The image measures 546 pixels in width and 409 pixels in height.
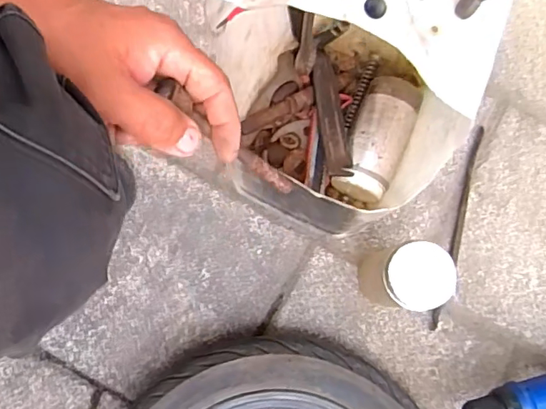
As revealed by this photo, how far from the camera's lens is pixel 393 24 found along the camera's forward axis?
27.6 cm

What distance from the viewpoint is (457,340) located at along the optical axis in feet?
1.805

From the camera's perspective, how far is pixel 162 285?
0.557 m

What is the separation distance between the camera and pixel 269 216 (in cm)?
57.0

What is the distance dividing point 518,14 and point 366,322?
1.328 feet

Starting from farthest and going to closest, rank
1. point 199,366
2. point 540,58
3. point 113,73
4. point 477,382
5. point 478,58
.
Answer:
point 540,58
point 477,382
point 199,366
point 478,58
point 113,73

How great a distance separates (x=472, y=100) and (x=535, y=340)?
1.130ft

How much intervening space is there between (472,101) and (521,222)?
0.973 ft

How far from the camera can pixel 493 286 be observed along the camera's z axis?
55.8cm

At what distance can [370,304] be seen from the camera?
1.819ft

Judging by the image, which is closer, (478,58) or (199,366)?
(478,58)

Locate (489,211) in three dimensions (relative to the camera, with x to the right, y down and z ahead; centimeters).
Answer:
(24.1, 0.8, 57.0)

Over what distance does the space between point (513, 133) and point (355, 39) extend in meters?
0.210

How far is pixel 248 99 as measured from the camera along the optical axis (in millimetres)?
542

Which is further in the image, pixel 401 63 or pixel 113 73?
pixel 401 63

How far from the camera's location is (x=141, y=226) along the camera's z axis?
0.567 meters

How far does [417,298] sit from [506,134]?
10.53 inches

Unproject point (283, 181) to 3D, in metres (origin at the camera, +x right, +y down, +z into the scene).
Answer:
(0.008, -0.018, 0.405)

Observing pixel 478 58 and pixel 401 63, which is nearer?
pixel 478 58

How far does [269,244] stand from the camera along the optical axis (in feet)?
1.854

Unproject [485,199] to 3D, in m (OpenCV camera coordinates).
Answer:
(0.238, -0.005, 0.571)

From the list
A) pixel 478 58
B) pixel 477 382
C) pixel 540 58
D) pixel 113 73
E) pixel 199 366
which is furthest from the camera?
pixel 540 58

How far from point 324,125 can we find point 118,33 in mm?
282
